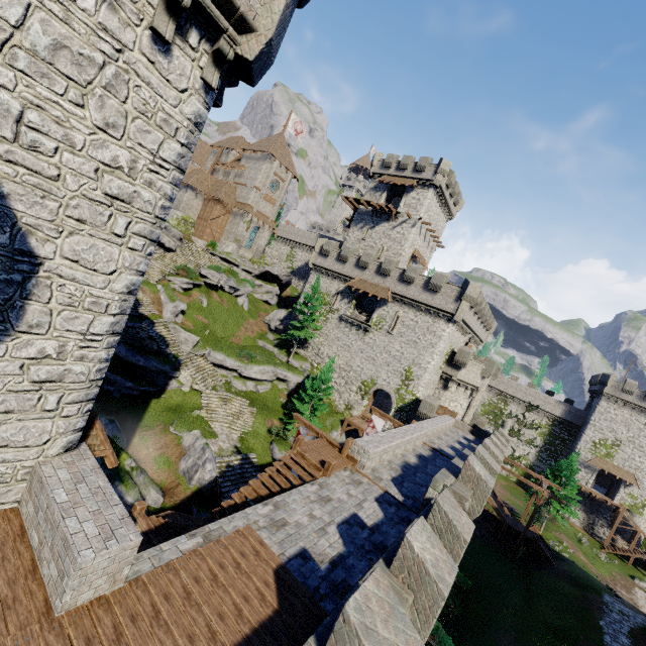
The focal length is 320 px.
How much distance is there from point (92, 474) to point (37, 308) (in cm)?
356

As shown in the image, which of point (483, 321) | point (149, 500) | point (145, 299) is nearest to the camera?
point (149, 500)

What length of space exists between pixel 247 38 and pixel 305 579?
11.6 m

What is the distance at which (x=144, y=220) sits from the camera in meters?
6.27

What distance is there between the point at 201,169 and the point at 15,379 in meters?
50.3

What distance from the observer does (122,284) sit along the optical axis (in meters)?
6.39

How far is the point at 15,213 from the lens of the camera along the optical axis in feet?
16.0

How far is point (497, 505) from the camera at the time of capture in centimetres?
3638

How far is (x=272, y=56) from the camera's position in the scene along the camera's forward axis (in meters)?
6.75

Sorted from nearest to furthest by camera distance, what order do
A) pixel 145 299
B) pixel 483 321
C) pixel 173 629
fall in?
1. pixel 173 629
2. pixel 145 299
3. pixel 483 321

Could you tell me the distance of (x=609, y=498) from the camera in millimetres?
48094

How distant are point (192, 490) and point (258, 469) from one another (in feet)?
17.1

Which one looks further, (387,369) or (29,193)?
(387,369)

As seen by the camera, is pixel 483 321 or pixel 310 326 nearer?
pixel 310 326

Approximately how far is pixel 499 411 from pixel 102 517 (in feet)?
216

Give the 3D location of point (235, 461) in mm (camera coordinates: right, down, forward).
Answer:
(-6513, 10353, 24094)

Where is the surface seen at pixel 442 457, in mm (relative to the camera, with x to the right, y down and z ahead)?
(7823, 8813, 21125)

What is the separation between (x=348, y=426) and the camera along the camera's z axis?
3594 cm

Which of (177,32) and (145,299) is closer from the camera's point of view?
(177,32)

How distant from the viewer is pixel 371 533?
409 inches

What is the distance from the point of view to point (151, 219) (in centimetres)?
639

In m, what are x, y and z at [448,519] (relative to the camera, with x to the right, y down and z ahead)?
(3.77, 5.88, 9.68)

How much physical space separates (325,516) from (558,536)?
48.0 m
